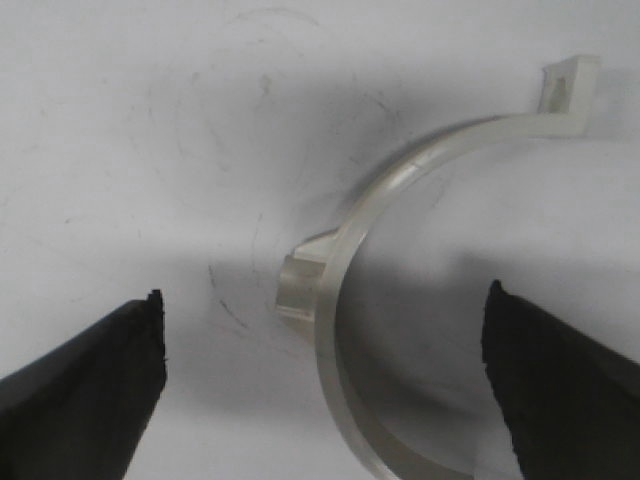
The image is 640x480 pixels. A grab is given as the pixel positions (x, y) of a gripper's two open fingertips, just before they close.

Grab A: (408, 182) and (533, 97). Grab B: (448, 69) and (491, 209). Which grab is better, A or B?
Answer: B

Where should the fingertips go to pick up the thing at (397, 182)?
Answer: [[436, 77], [488, 204]]

